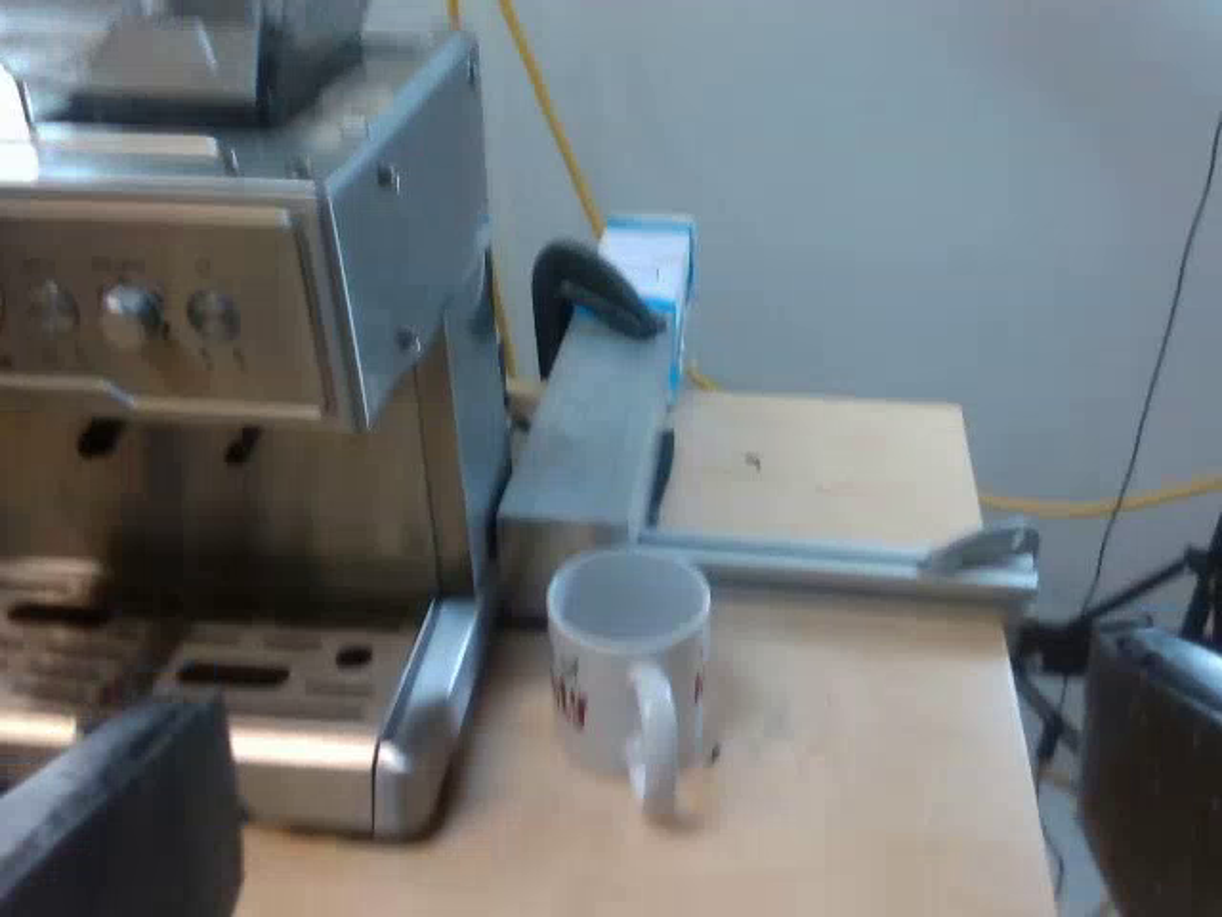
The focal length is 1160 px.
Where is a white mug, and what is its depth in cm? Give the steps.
Location: (621, 648)
Opposite edges: (626, 547), (639, 797)
Span in the image = √((639 − 626)² + (797 − 547)²) = 250 px
True span ≈ 12.9 cm
Depth = focal length × true span ÷ span in the image = 1160 × 12.9 ÷ 250 = 59.9 cm
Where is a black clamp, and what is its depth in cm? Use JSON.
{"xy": [592, 287], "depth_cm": 87.5}
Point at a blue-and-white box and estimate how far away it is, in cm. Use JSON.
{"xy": [655, 258], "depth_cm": 99.2}
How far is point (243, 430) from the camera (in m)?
0.59
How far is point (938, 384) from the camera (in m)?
1.68
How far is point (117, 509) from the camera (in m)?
0.63
